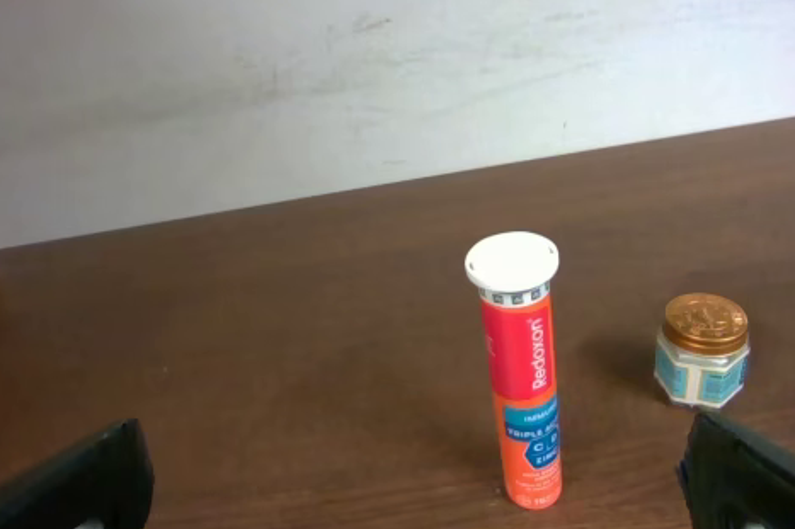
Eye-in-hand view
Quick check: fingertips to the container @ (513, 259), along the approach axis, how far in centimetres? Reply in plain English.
Approx. 10.8 cm.

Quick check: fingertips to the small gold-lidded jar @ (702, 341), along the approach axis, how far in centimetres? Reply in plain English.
Approx. 15.4 cm.

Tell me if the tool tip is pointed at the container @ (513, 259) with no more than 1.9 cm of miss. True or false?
False.

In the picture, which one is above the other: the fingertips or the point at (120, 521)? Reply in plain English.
In the picture, the fingertips are above the point at (120, 521).

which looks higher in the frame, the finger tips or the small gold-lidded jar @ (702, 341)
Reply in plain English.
In the frame, the small gold-lidded jar @ (702, 341) appears higher than the finger tips.

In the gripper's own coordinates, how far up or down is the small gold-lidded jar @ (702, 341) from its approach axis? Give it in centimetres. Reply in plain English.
You'd move 8.8 cm down.

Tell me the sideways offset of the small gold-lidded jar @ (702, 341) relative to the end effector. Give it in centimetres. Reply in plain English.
My estimate is 13.9 cm right.

